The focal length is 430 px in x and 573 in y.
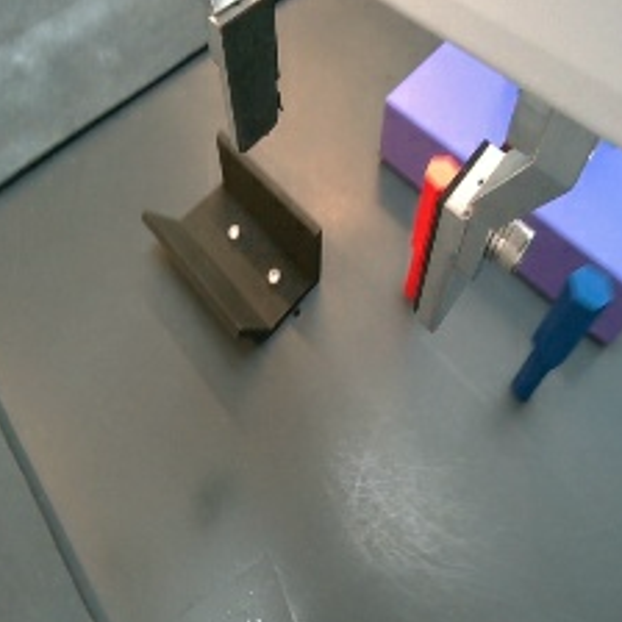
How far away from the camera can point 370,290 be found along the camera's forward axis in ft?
1.180

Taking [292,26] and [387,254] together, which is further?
[292,26]

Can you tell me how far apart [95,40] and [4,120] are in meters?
0.106

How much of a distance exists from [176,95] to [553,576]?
464 millimetres

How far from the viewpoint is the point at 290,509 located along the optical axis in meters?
0.289

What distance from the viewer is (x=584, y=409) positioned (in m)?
0.316

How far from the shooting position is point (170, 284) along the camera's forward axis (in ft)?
1.187

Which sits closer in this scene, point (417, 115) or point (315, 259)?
point (315, 259)

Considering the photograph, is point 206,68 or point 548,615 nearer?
point 548,615

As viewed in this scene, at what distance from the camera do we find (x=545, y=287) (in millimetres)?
348

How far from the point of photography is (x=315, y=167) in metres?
0.417

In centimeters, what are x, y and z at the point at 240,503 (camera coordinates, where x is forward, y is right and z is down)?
(29.0, -4.7, 9.6)

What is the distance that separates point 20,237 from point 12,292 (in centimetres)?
4.6

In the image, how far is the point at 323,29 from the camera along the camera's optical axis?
0.513 m

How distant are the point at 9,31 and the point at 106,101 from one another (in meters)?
0.090

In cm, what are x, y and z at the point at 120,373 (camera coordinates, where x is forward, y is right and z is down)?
(32.9, -14.4, 3.6)

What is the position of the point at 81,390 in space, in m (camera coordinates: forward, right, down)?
(0.323, -0.171, 0.044)

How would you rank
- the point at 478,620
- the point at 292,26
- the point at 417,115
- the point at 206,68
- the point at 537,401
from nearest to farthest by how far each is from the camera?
the point at 478,620 < the point at 537,401 < the point at 417,115 < the point at 206,68 < the point at 292,26

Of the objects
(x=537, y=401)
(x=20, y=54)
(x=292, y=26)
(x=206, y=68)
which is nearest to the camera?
(x=537, y=401)

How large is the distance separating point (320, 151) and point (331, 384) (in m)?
0.190

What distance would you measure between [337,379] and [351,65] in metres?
0.294

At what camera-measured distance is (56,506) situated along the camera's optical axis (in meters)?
0.290

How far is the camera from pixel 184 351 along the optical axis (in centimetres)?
33.7
